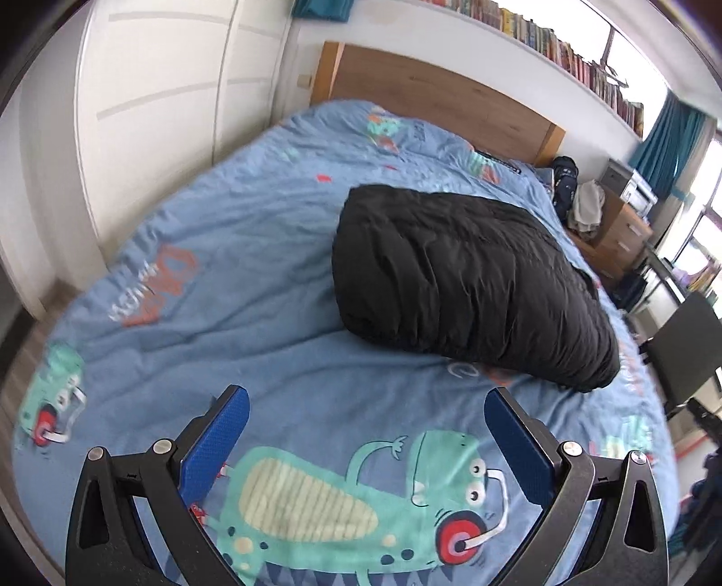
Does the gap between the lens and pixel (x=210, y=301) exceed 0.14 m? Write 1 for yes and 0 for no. 1
